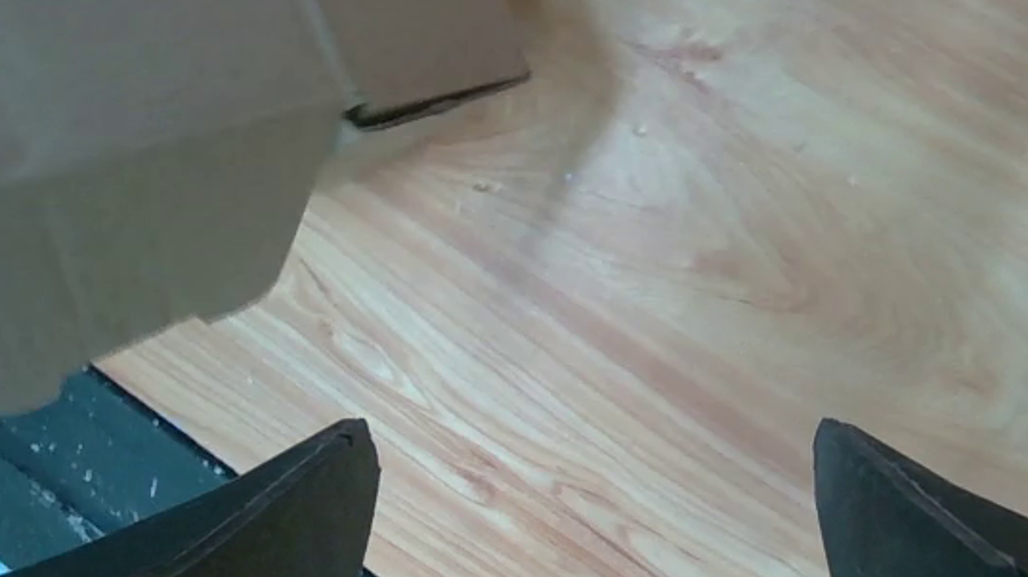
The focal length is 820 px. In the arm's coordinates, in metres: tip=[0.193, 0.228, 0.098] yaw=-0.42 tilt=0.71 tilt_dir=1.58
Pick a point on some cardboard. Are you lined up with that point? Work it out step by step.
Cardboard: pixel (98, 62)
Spot straight below the gripper: (681, 337)
Gap right in the image ≈ -0.071 m
Gap up in the image ≈ 0.067 m
Image right, in the arm's axes = (cos(yaw), sin(yaw)) = (cos(-0.42), sin(-0.42)) = (0.913, -0.408)
Image up, in the arm's axes = (-sin(yaw), cos(yaw)) = (0.408, 0.913)
Move = gap right · image right + gap up · image up = -0.071 · (0.913, -0.408) + 0.067 · (0.408, 0.913) = (-0.037, 0.090) m
New position = tip + move = (0.193, 0.228) + (-0.037, 0.090) = (0.156, 0.318) m
Length of the move = √((-0.037)² + 0.090²) = 0.097 m
Lined up (within 0.02 m)? 0.097 ≥ 0.02, so no
